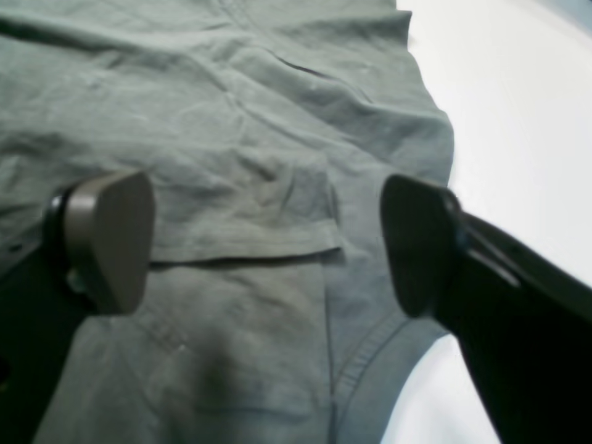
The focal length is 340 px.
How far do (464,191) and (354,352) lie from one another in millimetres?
141

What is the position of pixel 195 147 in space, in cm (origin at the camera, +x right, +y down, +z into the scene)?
(-6.3, -4.7, 20.6)

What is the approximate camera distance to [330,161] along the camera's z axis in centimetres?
22.7

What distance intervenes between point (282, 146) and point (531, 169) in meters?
0.20

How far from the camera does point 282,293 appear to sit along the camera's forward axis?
0.18m

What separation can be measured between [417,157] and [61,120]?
0.752 ft

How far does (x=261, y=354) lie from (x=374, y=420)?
64mm

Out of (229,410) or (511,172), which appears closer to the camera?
(229,410)

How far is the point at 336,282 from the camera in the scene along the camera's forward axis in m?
0.19

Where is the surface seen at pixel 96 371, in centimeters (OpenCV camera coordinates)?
(-9.2, 6.9, 14.6)

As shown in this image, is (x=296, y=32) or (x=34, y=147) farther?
(x=296, y=32)

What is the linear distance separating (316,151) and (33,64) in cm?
18.9

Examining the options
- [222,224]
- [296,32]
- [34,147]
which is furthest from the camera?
[296,32]

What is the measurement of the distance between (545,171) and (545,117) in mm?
59

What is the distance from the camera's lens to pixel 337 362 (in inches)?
6.96

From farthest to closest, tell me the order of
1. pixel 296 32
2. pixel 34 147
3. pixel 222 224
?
pixel 296 32 > pixel 222 224 > pixel 34 147

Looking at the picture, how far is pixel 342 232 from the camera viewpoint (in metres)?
0.21

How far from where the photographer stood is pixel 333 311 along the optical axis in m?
0.19

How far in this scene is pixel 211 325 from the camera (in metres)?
0.16

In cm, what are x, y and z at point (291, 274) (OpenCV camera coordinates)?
(-0.3, 2.9, 18.8)

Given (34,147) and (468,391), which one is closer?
(34,147)

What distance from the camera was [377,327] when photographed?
0.19 meters

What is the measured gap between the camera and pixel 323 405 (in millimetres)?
166
